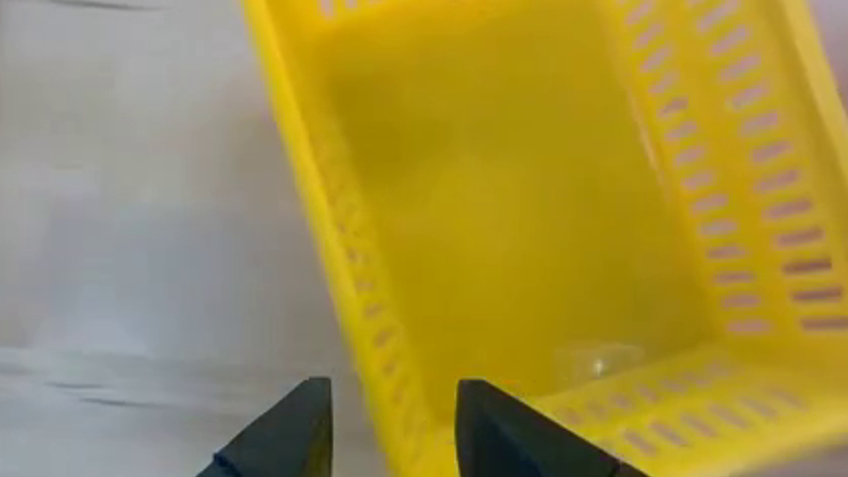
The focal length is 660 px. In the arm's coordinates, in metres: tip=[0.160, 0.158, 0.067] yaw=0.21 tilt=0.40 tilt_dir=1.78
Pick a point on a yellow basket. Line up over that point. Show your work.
Yellow basket: pixel (580, 172)
Going straight down, the gripper lands at: (382, 375)
Error right in the image ≈ 0.059 m
Error up in the image ≈ 0.059 m
Image right, in the arm's axes = (cos(yaw), sin(yaw)) = (cos(0.21), sin(0.21)) = (0.978, 0.208)
Image up, in the arm's axes = (-sin(yaw), cos(yaw)) = (-0.208, 0.978)
Move = error right · image right + error up · image up = 0.059 · (0.978, 0.208) + 0.059 · (-0.208, 0.978) = (0.045, 0.070) m
Target = tip + move = (0.160, 0.158) + (0.045, 0.070) = (0.205, 0.228) m
Distance to move = √(0.045² + 0.070²) = 0.083 m
Lined up before the move (within 0.02 m)? 0.083 ≥ 0.02, so no
